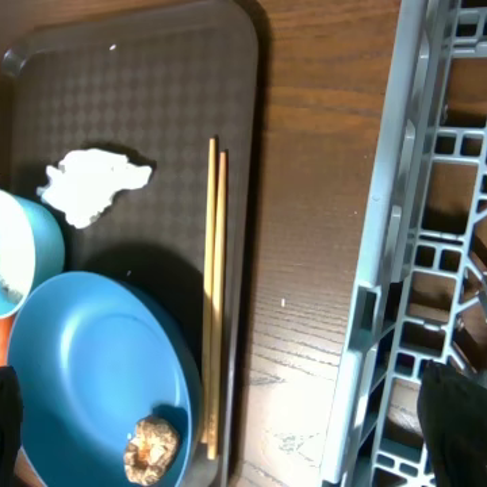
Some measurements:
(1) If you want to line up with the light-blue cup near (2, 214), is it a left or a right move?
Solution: left
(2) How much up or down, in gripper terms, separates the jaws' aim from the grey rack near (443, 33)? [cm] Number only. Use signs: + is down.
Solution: -7.6
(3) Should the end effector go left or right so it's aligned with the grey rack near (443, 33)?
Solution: right
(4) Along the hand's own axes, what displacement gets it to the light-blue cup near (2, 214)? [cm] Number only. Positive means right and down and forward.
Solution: -21.9, 8.2, 32.6
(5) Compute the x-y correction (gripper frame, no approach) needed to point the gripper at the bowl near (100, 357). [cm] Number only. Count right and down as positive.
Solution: -11.4, 19.1
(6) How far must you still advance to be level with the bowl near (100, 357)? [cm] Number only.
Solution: 24.7
